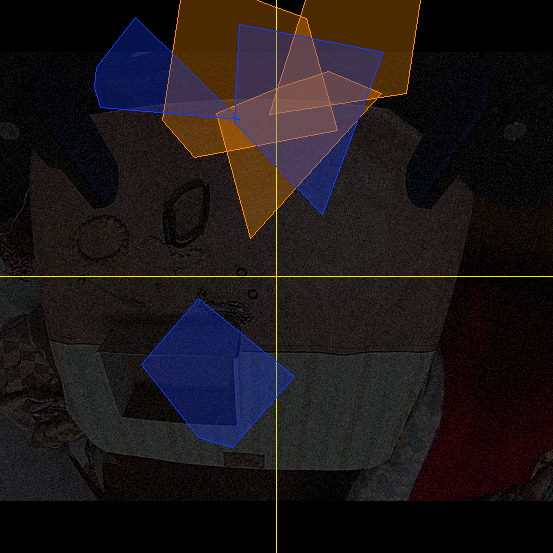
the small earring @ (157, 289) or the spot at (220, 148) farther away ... The small earring @ (157, 289)
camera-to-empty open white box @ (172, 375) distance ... 0.50 meters
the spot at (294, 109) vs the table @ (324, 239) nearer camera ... The spot at (294, 109)
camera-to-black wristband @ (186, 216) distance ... 0.40 meters
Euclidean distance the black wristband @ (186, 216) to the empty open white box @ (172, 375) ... 0.25 meters
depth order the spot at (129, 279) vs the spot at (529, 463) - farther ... The spot at (529, 463)
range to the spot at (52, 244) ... 0.41 meters
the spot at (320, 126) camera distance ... 0.36 meters
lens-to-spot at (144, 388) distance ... 0.50 meters
